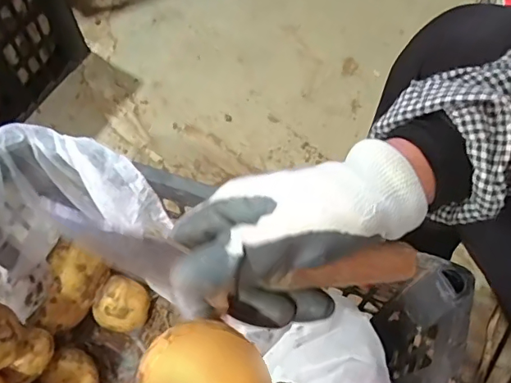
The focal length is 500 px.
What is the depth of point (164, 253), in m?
0.26
